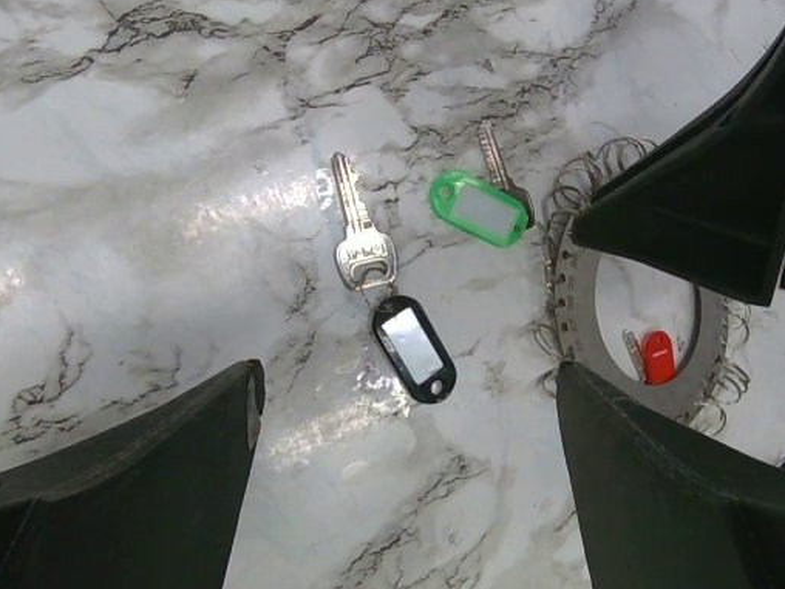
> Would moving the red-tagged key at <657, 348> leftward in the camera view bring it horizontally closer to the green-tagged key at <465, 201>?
yes
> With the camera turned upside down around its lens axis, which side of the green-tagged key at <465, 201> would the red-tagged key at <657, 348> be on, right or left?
left
